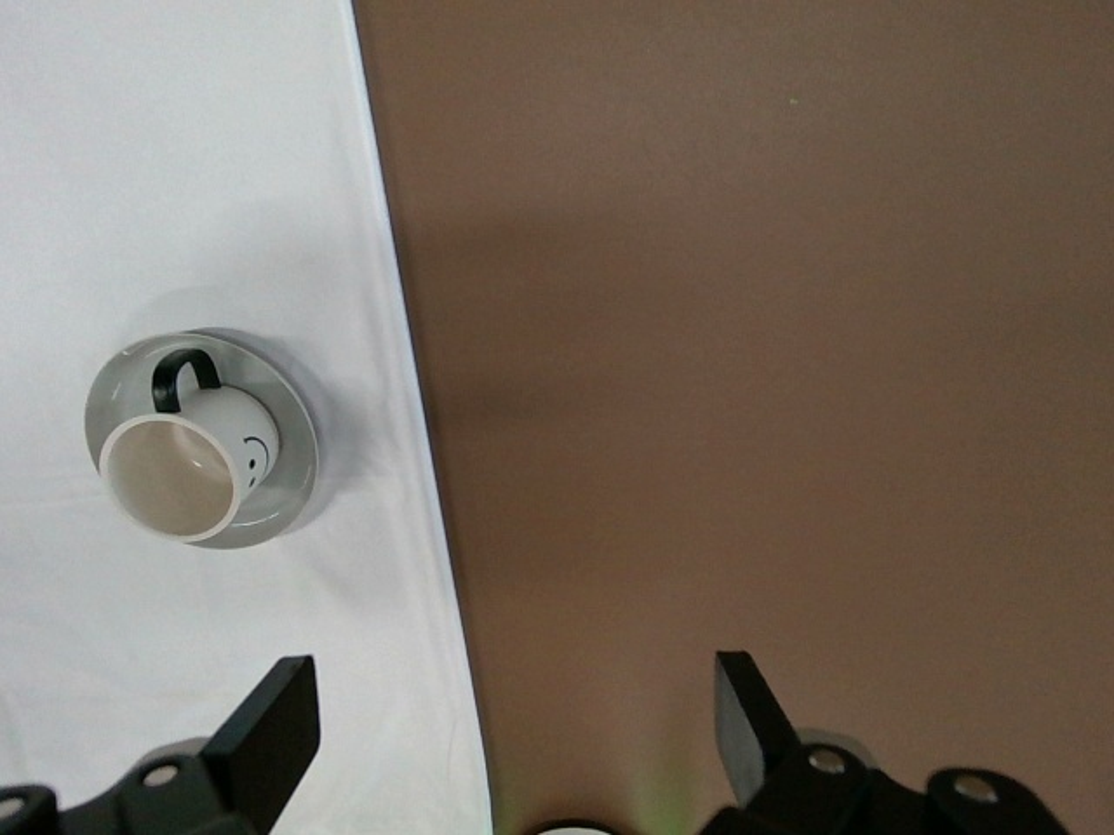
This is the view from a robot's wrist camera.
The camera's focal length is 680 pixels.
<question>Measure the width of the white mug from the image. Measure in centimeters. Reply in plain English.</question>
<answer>It's about 8.8 cm across.</answer>
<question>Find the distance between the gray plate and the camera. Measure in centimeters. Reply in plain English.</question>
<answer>52.4 cm, roughly.</answer>
